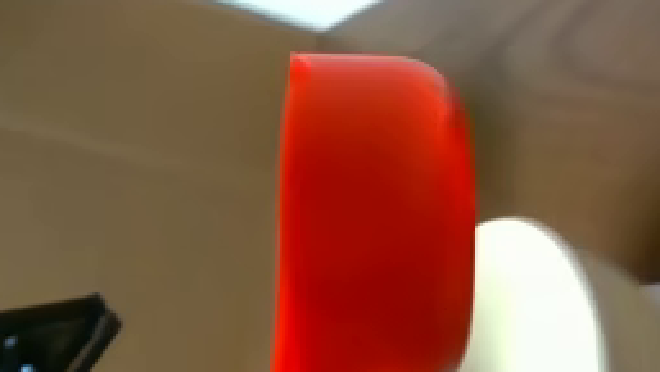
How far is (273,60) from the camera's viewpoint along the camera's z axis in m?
1.108

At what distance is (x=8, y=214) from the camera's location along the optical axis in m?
1.014

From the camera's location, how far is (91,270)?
104.7cm

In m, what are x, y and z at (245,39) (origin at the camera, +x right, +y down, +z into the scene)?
(-0.112, -0.187, 1.092)

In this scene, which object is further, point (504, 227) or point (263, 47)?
point (263, 47)

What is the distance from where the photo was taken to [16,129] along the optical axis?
1.010 m

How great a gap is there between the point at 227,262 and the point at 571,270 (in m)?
0.840

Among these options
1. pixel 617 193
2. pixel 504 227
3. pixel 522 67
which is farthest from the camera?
pixel 522 67

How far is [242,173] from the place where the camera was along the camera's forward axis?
110.0 cm

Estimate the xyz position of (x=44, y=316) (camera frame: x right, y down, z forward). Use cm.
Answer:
(-18.1, 8.3, 51.2)

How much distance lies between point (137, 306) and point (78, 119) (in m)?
0.251

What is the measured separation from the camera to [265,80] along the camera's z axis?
110.5 centimetres

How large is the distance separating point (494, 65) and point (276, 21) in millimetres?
529

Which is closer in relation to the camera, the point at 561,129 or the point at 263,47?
the point at 561,129

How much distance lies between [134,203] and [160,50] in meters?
0.198

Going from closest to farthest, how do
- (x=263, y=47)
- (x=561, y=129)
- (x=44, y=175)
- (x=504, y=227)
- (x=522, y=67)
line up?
(x=504, y=227)
(x=561, y=129)
(x=522, y=67)
(x=44, y=175)
(x=263, y=47)

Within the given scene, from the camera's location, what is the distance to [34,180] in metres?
1.020

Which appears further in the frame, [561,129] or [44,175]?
[44,175]

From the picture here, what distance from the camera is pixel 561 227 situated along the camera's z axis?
1.616 ft

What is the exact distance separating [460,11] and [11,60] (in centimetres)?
57.8

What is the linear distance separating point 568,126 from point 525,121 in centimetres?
5.4

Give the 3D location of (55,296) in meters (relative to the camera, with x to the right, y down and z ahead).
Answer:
(-0.352, 0.141, 1.035)

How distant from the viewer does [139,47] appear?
1.049 m
